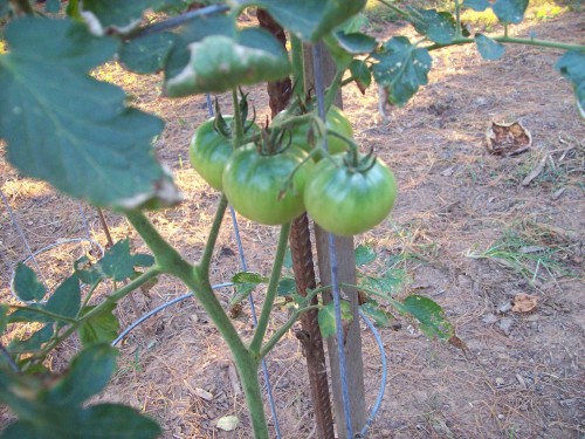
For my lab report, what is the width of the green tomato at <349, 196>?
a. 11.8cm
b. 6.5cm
b.
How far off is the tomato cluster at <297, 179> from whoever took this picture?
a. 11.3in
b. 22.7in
b.
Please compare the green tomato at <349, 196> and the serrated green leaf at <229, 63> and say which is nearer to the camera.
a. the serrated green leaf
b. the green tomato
a.
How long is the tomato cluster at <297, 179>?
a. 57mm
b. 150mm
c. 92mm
b.
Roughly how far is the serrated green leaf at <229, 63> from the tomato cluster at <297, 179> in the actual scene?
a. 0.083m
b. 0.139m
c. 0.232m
b.
